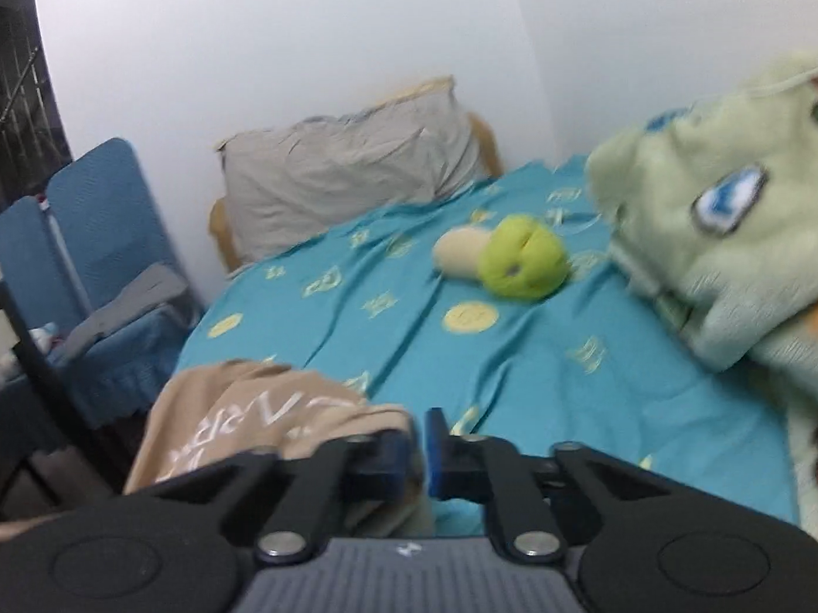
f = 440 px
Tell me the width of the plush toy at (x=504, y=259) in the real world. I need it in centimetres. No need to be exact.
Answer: Roughly 10 centimetres
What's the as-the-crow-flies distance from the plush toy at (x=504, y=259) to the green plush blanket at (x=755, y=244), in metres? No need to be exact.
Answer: Roughly 0.34 metres
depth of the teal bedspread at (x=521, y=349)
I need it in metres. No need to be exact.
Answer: Roughly 0.45 metres
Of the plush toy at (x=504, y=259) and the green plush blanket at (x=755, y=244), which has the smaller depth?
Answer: The green plush blanket
